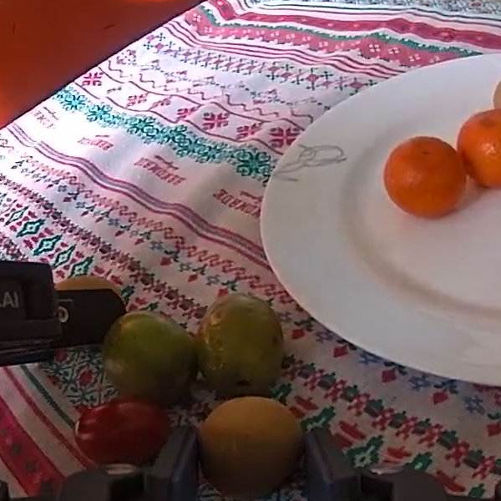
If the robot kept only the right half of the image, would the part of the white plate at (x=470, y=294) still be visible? yes
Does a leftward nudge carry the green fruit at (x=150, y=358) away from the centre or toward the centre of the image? away from the centre
